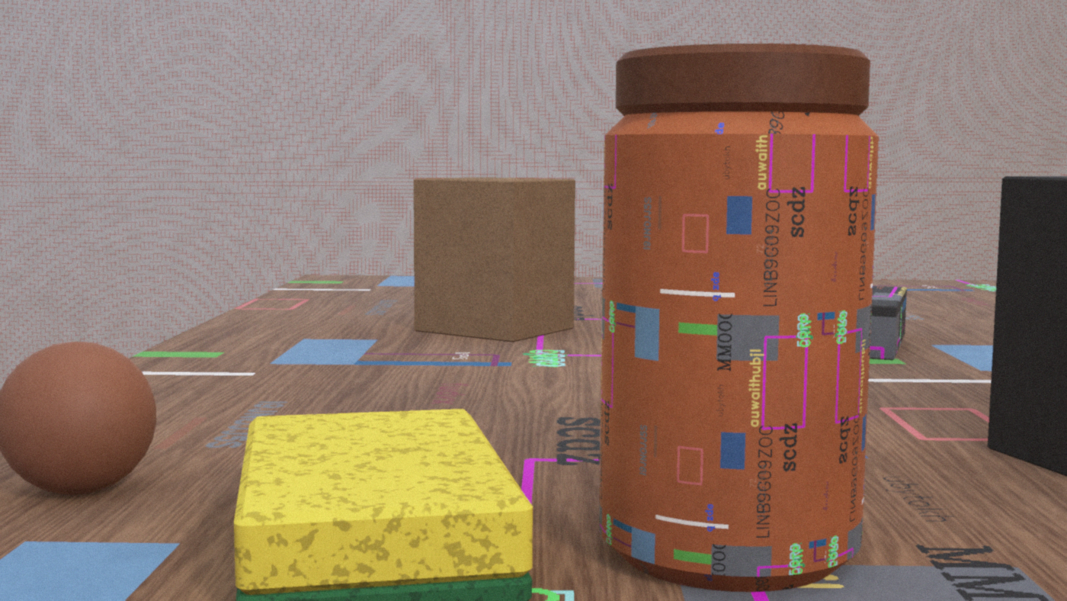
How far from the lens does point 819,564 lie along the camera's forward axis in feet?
0.910

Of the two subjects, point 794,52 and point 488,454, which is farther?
point 488,454

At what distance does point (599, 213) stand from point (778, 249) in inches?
140.61

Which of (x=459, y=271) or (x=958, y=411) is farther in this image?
(x=459, y=271)

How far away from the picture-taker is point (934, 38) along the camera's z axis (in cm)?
407.0

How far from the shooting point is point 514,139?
12.194 feet

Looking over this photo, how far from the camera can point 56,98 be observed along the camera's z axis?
3.348m

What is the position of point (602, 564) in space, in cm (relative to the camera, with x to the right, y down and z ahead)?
(1.7, 6.7, 29.8)

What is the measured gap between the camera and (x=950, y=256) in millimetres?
4191

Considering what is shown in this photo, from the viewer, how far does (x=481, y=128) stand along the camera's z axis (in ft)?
12.088

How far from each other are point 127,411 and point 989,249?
4.269 meters

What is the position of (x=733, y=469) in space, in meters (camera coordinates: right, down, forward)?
(0.046, 0.039, 0.270)

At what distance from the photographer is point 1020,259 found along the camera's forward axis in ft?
1.310

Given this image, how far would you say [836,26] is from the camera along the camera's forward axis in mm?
3966

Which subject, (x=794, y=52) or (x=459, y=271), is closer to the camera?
(x=794, y=52)

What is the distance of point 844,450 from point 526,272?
15.26 inches

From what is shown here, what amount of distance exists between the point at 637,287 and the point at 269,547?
0.334 feet
